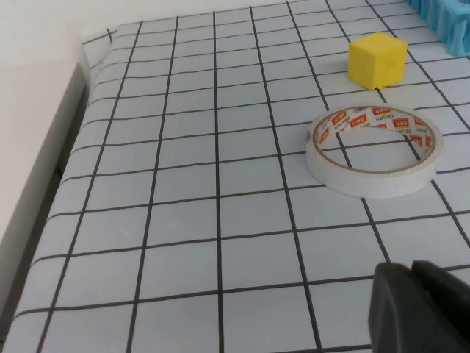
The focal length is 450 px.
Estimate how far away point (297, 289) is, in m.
0.259
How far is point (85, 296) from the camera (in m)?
0.272
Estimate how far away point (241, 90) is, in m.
0.453
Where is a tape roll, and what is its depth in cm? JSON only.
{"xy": [353, 182], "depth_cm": 30.5}
